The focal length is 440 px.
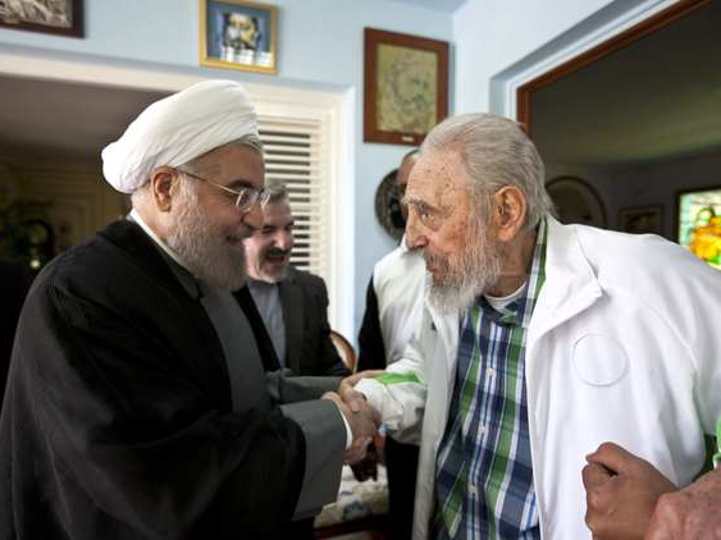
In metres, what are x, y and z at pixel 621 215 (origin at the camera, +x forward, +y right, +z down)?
(2.30, 1.33, -0.28)

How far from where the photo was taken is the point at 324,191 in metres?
3.24

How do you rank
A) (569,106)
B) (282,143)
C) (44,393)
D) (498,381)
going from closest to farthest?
1. (44,393)
2. (498,381)
3. (569,106)
4. (282,143)

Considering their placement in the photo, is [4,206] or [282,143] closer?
[282,143]

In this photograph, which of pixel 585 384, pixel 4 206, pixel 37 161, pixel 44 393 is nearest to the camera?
pixel 44 393

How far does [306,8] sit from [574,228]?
2480mm

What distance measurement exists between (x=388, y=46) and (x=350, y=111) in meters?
0.52

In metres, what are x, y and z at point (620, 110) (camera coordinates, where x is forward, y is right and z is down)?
(2.29, 1.31, -0.81)

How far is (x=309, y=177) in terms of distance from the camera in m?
3.21

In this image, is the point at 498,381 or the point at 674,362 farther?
the point at 498,381

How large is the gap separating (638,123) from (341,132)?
1.82 meters

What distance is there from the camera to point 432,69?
320cm

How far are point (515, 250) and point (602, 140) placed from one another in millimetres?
1618

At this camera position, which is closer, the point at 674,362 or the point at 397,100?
the point at 674,362

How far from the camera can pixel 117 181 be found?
4.19ft

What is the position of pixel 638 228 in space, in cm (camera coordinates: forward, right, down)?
(221, 135, -20)

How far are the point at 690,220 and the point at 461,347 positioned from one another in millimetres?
1272

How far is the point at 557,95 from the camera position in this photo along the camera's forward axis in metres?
2.65

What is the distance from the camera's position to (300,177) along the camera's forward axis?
3.18m

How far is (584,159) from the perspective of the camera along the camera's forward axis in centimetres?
256

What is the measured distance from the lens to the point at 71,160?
7721 millimetres

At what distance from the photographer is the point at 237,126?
130 cm

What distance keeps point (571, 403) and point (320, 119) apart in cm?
262
